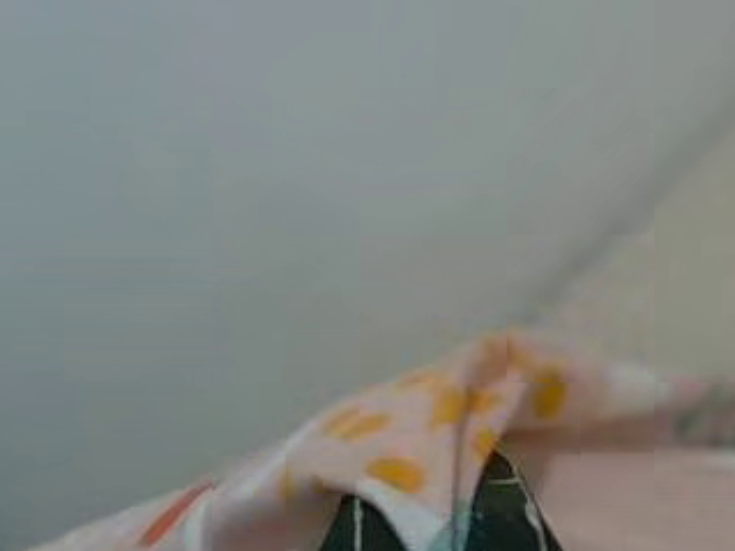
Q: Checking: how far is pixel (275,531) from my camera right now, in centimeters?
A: 11.8 cm
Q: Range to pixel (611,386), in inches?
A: 5.4 in
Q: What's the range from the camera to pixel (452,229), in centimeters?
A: 80.3 cm
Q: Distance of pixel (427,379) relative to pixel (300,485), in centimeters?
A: 2.0 cm
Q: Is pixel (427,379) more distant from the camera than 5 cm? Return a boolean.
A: True
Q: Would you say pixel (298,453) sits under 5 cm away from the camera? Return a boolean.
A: False
